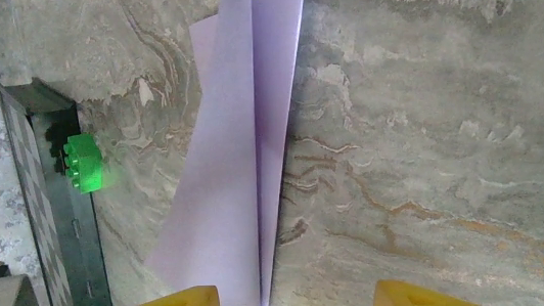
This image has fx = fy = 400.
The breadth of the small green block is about 34 mm.
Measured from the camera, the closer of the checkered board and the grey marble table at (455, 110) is the grey marble table.
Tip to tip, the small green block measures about 56 mm.
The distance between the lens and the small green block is 364 mm.
